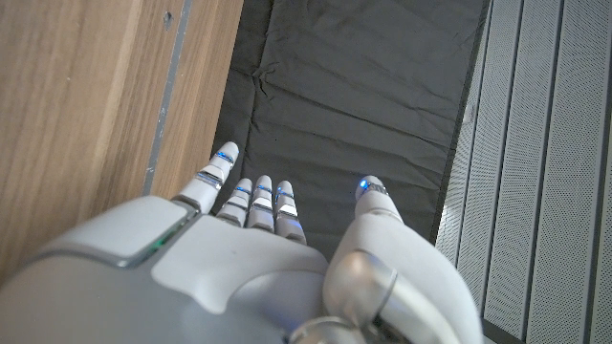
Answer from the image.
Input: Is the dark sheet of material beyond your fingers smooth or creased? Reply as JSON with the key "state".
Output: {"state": "creased"}
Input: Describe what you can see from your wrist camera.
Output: Your white and grey robotic hand fills the lower part of the view, with its fingers pointing away from the camera and small blue lights on some of them. Beyond it is a dark, wrinkled sheet of material, with a brown wood-grain surface on the left and light grey perforated panels on the right. Your hand doesn't appear to be holding anything.
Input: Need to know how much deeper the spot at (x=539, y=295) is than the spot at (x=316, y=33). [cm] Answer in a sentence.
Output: That's about 38.0 cm.
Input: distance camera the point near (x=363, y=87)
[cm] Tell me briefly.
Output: 71.7 cm.
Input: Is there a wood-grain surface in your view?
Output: Yes, there is a brown wood-grain surface on the left side of the view.
